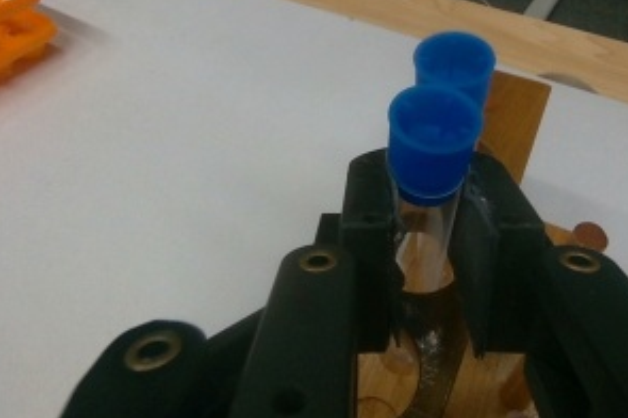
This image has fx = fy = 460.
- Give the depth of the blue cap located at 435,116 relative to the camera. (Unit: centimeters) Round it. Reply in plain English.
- In camera coordinates, the blue cap located at 435,116 has a depth of 7 cm.
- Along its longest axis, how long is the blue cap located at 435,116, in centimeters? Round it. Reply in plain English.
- The estimate for the length of the blue cap located at 435,116 is 2 cm.
